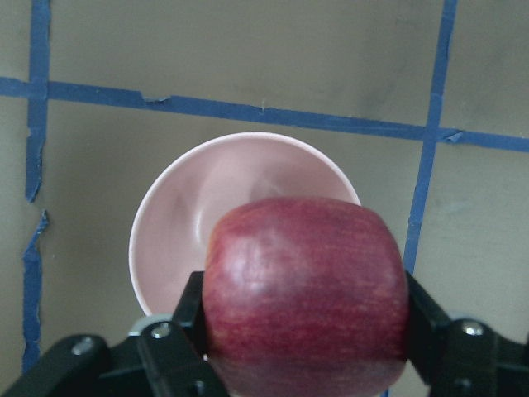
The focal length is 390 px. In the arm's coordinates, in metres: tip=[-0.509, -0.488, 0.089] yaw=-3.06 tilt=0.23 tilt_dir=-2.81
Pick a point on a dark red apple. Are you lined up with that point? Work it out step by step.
Dark red apple: pixel (306, 291)
Going straight down, the gripper lands at: (299, 290)
Error right in the picture ≈ -0.010 m
Error up in the picture ≈ 0.018 m
Picture right, in the arm's axes = (cos(yaw), sin(yaw)) = (cos(-3.06), sin(-3.06)) = (-0.997, -0.082)
Picture up, in the arm's axes = (-sin(yaw), cos(yaw)) = (0.082, -0.997)
Move = error right × picture right + error up × picture up = -0.010 × (-0.997, -0.082) + 0.018 × (0.082, -0.997) = (0.011, -0.017) m
New position = tip + move = (-0.509, -0.488) + (0.011, -0.017) = (-0.498, -0.505) m
Distance to move = √(0.011² + (-0.017)²) = 0.02025 m
Lined up (within 0.02 m)? 0.02025 ≥ 0.02, so no
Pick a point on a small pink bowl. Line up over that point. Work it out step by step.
Small pink bowl: pixel (234, 169)
Going straight down, the gripper lands at: (299, 290)
Error right in the picture ≈ -0.015 m
Error up in the picture ≈ 0.044 m
Picture right, in the arm's axes = (cos(yaw), sin(yaw)) = (cos(-3.06), sin(-3.06)) = (-0.997, -0.082)
Picture up, in the arm's axes = (-sin(yaw), cos(yaw)) = (0.082, -0.997)
Move = error right × picture right + error up × picture up = -0.015 × (-0.997, -0.082) + 0.044 × (0.082, -0.997) = (0.019, -0.043) m
New position = tip + move = (-0.509, -0.488) + (0.019, -0.043) = (-0.490, -0.531) m
Distance to move = √(0.019² + (-0.043)²) = 0.047 m
Lined up before moving (within 0.02 m)? 0.047 ≥ 0.02, so no
